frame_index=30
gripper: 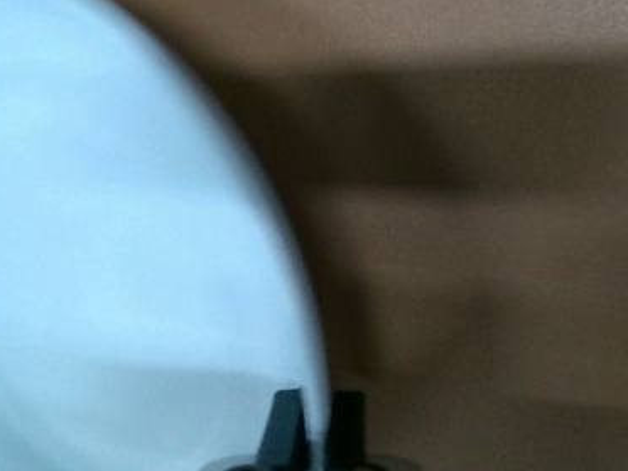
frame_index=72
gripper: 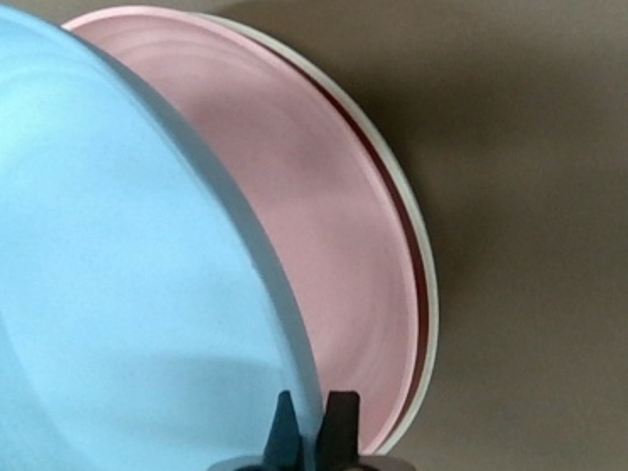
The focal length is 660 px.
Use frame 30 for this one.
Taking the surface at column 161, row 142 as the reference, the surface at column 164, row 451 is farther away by 3.0 cm.
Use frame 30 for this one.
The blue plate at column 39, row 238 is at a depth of 20.3 cm.
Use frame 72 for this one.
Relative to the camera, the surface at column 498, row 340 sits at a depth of 22.8 cm.
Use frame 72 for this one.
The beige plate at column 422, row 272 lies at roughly 21.3 cm from the camera.
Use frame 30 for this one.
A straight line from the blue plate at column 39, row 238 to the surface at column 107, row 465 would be 7.4 cm long.
